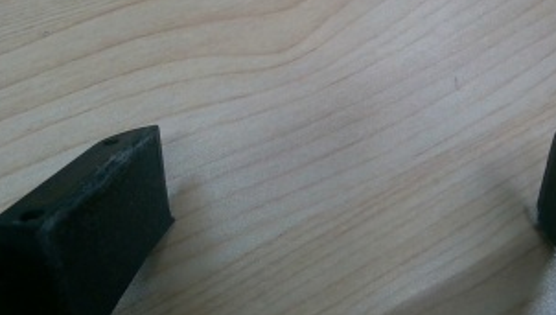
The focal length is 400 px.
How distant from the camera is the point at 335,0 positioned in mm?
123

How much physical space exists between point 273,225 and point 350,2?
0.242ft

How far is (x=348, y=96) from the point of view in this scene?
11.0cm

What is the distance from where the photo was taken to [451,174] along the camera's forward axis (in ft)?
0.326

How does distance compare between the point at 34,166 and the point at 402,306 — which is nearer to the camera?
the point at 402,306

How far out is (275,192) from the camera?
0.102 meters

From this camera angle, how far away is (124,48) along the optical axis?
0.400 feet

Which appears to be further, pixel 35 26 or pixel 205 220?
pixel 35 26

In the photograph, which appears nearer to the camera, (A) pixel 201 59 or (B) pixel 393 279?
(B) pixel 393 279

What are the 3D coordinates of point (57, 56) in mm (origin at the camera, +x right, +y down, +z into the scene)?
(-65, -30, 123)

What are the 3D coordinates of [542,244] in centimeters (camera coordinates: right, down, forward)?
(6.3, 2.1, 9.1)

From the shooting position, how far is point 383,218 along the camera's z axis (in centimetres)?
9.7

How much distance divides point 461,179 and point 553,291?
1.25 inches

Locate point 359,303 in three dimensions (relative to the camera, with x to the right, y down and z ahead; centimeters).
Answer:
(1.9, 3.3, 9.0)

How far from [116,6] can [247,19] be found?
0.042m

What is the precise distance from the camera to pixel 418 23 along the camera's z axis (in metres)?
0.118

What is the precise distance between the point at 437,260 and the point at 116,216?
2.73 inches

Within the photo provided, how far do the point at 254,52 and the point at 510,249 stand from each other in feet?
0.282

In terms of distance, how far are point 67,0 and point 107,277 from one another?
0.100 m

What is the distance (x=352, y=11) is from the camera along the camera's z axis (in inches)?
4.77

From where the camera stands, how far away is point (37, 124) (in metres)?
0.114
